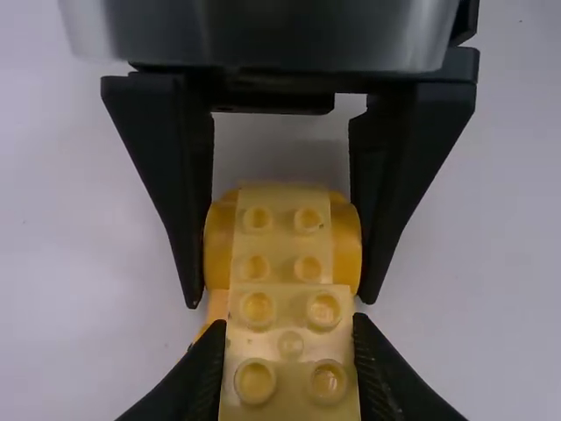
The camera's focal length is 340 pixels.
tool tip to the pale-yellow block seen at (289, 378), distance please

1.5 cm.

